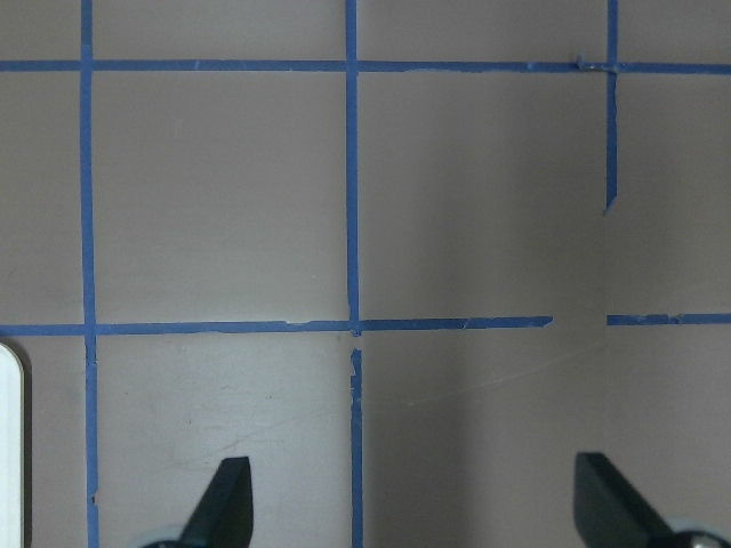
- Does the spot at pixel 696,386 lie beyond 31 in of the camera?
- no
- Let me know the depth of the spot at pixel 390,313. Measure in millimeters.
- 492 mm
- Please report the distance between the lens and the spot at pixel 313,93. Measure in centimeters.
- 48.7 cm
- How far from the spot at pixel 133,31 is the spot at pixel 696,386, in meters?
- 0.621 m
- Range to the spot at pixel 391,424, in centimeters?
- 49.2 cm
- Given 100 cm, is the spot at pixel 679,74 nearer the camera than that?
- yes
